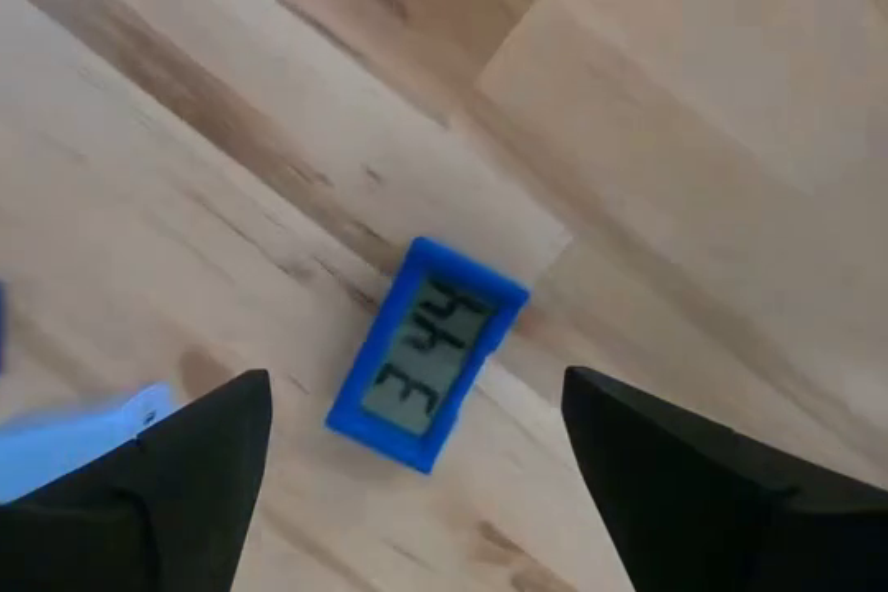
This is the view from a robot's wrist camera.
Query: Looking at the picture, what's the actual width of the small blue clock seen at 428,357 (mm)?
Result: Somewhere near 33 millimetres.
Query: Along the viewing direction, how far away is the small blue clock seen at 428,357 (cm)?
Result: 15.4 centimetres from the camera.
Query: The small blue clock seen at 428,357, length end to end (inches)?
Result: 2.5 inches end to end.
